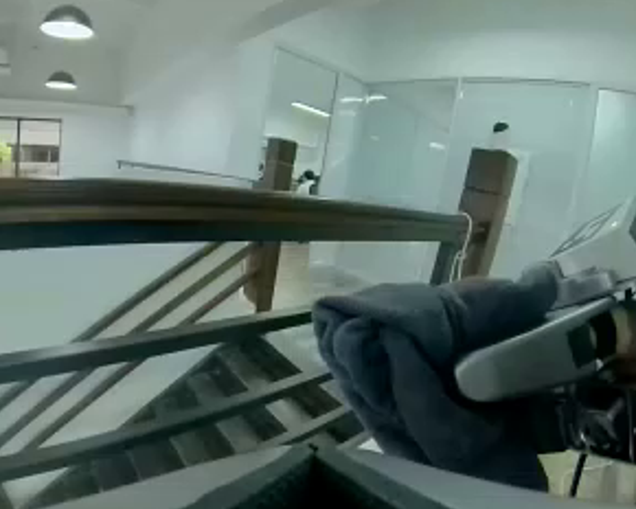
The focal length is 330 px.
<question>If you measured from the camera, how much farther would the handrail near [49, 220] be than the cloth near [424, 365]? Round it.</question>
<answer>0.14 metres</answer>
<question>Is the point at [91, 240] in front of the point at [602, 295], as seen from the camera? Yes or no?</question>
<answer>No</answer>
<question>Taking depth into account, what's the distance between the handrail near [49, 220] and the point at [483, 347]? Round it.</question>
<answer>0.38 metres</answer>
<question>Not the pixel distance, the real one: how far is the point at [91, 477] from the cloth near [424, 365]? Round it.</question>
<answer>2.14 metres</answer>
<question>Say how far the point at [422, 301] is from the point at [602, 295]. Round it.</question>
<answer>0.11 metres</answer>
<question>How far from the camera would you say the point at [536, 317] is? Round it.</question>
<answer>0.15 metres</answer>
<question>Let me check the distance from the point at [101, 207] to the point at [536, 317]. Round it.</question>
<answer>0.38 metres</answer>
